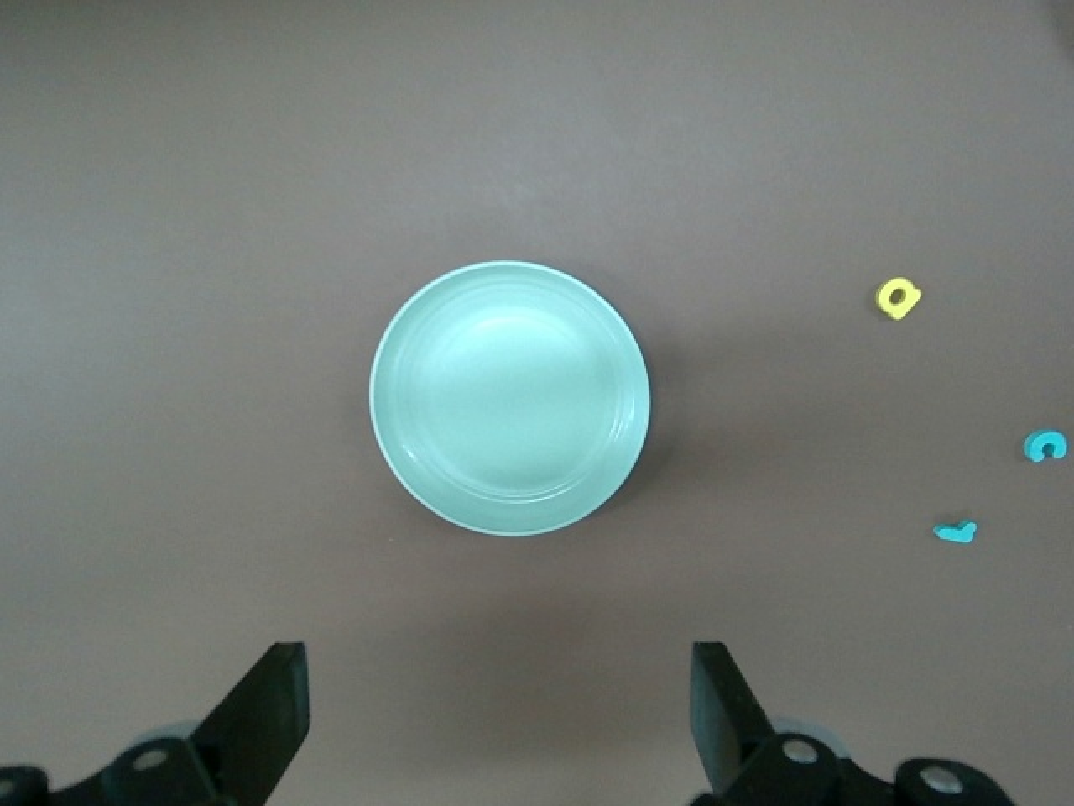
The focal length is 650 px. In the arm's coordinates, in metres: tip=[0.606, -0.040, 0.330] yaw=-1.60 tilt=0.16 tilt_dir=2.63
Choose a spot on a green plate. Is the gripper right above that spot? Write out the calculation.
Green plate: pixel (509, 385)
Spot straight below the gripper: (561, 393)
Error right in the image ≈ -0.038 m
Error up in the image ≈ 0.006 m
Image right, in the arm's axes = (cos(yaw), sin(yaw)) = (cos(-1.60), sin(-1.60)) = (-0.029, -1.000)
Image up, in the arm's axes = (-sin(yaw), cos(yaw)) = (1.000, -0.029)
Move = error right × image right + error up × image up = -0.038 × (-0.029, -1.000) + 0.006 × (1.000, -0.029) = (0.007, 0.038) m
New position = tip + move = (0.606, -0.040) + (0.007, 0.038) = (0.613, -0.002) m
Length of the move = √(0.007² + 0.038²) = 0.039 m
Lined up (within 0.02 m)? 0.039 ≥ 0.02, so no
